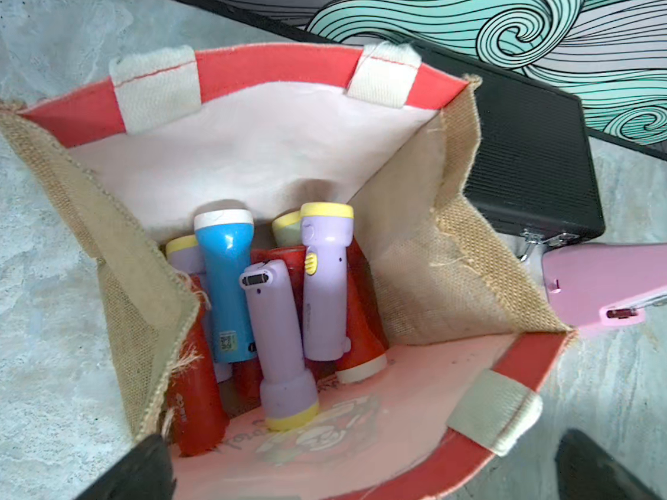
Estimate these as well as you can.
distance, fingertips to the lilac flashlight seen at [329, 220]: 24 cm
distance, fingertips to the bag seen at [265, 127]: 22 cm
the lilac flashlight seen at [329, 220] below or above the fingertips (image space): above
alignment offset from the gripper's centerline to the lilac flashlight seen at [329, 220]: 3 cm to the left / 6 cm down
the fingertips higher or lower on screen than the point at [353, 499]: higher
